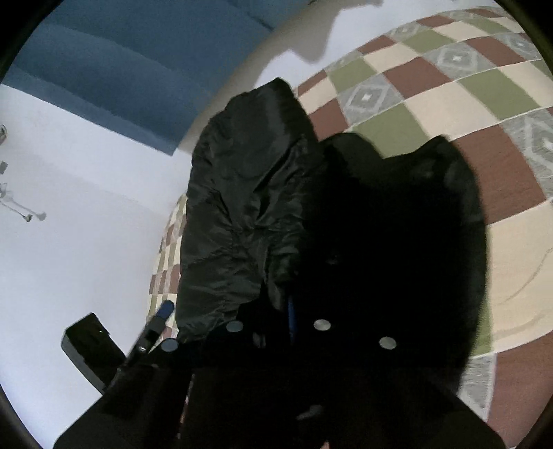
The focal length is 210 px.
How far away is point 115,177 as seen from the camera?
87.7cm

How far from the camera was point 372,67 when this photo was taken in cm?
31.2

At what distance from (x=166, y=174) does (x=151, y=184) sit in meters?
0.14

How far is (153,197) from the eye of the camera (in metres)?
1.05

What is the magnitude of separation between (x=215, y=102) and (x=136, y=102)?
27.7 cm

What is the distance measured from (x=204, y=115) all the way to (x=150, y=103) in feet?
0.73

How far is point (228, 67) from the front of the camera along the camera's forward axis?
43.3cm

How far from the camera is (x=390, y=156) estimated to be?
24.0cm

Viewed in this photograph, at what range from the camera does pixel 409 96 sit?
9.24 inches

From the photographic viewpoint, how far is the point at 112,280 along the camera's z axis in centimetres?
86.3

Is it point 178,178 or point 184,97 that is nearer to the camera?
point 184,97

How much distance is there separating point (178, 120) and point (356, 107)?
1.716 feet

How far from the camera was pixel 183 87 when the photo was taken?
0.46 metres

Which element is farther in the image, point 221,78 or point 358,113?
point 221,78

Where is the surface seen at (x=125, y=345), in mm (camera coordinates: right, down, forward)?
(-813, 599, 784)

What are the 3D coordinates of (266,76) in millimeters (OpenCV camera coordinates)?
(-37, -487, 529)

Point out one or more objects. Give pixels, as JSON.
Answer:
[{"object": "jacket", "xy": [249, 207]}, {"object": "bedspread", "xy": [449, 86]}]

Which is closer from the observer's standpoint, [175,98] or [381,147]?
[381,147]
